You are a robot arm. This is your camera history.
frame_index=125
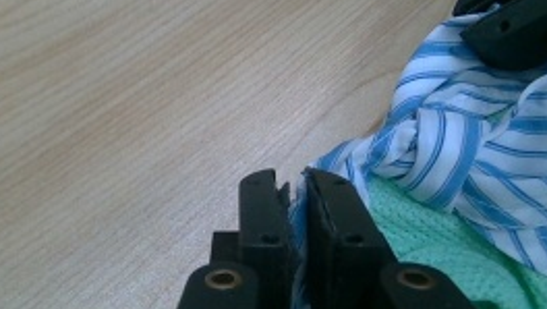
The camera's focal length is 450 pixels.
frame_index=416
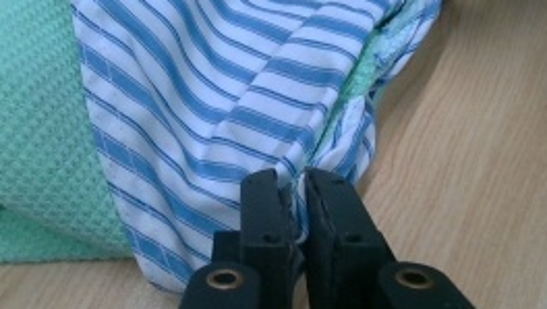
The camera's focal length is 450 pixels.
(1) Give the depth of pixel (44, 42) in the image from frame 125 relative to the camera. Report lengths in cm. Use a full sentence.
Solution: The camera sees pixel (44, 42) in the image from frame 125 at a depth of 14.1 cm.
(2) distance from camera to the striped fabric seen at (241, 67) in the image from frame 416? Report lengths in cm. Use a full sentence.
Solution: The striped fabric seen at (241, 67) in the image from frame 416 lies at roughly 11.8 cm from the camera.
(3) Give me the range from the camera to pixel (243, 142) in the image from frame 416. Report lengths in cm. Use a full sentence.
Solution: Pixel (243, 142) in the image from frame 416 is at a depth of 10.0 cm.
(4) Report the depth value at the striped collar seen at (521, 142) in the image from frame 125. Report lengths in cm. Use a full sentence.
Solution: The striped collar seen at (521, 142) in the image from frame 125 appears at a camera distance of 9.7 cm.
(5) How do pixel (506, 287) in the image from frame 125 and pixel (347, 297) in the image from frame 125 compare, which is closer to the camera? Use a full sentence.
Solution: In the depth comparison of pixel (506, 287) in the image from frame 125 and pixel (347, 297) in the image from frame 125, the closer one is pixel (347, 297) in the image from frame 125.
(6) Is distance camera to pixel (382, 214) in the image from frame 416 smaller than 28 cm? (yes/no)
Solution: Yes
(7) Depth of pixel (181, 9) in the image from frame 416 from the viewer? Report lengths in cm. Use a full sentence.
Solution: In camera coordinates, pixel (181, 9) in the image from frame 416 has a depth of 12.0 cm.
